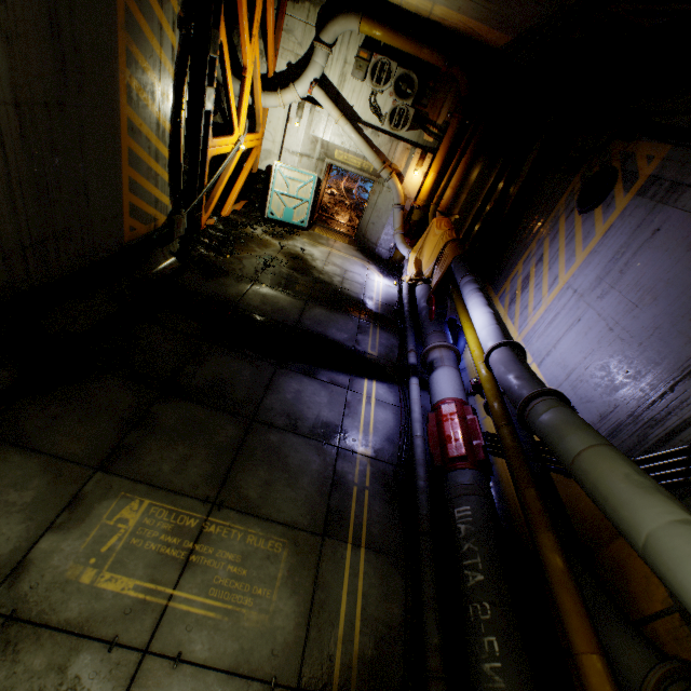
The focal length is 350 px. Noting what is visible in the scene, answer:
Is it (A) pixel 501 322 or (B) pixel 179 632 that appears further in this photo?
(A) pixel 501 322

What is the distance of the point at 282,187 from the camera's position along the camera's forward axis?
12695mm

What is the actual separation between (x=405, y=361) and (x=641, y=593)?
5776 millimetres

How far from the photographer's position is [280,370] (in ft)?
22.6

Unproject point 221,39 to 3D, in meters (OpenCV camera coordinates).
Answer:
(-2.79, -6.92, 7.81)

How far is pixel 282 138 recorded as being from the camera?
1267cm

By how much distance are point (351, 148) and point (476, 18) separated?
194 inches

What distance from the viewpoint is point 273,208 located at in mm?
12906

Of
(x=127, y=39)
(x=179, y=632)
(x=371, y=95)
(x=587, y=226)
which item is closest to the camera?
(x=179, y=632)

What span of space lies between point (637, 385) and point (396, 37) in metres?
11.6

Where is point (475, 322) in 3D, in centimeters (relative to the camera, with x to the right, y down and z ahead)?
(246, -44, 653)

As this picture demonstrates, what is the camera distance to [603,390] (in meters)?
4.77

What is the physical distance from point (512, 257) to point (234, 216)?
9.06m

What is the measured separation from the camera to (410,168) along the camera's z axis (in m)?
12.4

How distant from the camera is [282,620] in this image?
3.77 meters

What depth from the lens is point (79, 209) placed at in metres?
5.48

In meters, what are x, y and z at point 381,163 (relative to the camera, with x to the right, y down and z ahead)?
(1.27, -6.41, 12.16)

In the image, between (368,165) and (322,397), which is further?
(368,165)

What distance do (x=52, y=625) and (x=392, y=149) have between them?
13808mm

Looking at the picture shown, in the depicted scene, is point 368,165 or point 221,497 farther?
point 368,165

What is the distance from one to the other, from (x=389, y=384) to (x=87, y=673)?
601 centimetres

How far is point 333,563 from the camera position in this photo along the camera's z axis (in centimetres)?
440

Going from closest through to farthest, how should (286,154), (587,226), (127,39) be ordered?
(127,39), (587,226), (286,154)
